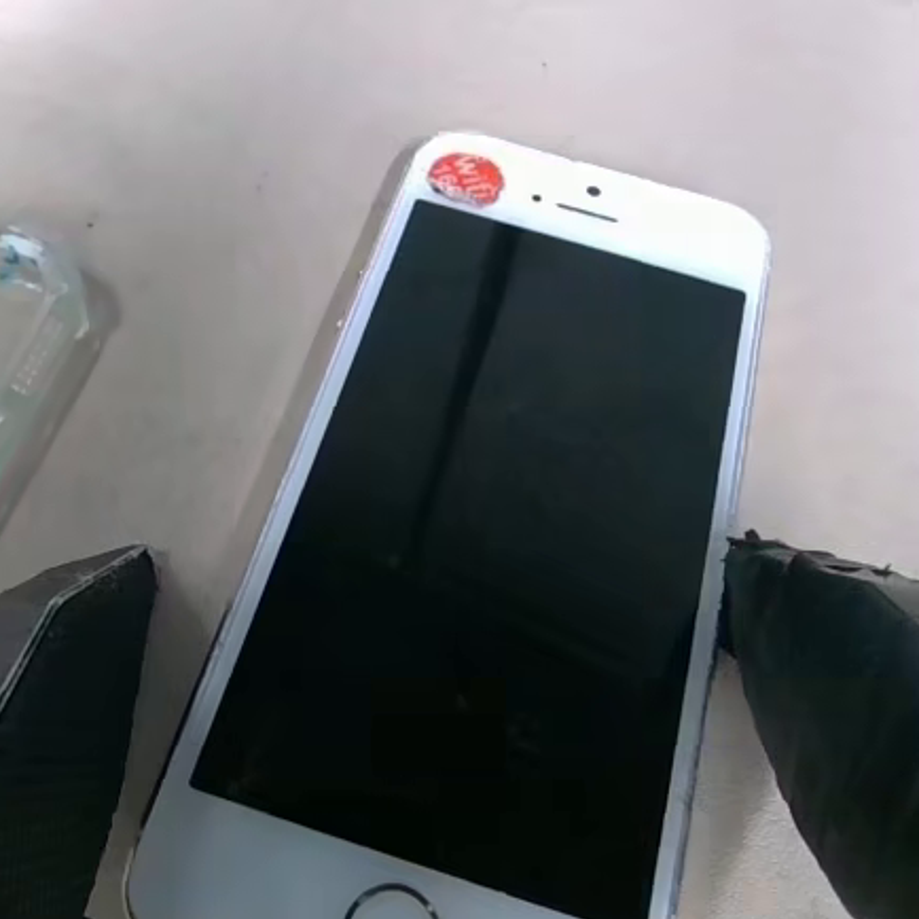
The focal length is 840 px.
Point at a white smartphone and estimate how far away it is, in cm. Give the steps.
Pixel: (490, 572)
Opposite edges: (259, 536), (712, 659)
Apparent span = √((712 - 259)² + (659 - 536)²) = 469 px
Actual span ≈ 5.5 cm
Depth = focal length × actual span / apparent span = 840 × 5.5 / 469 = 9.9 cm
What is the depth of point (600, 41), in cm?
14.3
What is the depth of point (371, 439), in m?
0.10
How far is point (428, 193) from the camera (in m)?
0.12
